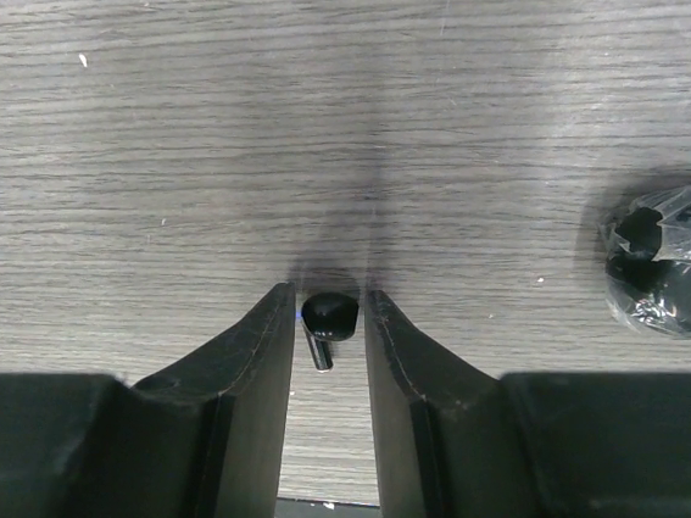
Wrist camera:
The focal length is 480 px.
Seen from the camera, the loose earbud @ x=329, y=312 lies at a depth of 14.8 centimeters.
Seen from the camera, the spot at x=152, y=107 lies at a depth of 13.1 centimeters.
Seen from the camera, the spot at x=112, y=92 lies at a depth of 13.0 centimeters.
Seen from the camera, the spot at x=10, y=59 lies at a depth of 12.9 centimeters.
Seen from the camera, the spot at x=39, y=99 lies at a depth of 13.3 centimeters.
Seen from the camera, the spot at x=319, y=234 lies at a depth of 14.2 centimeters.
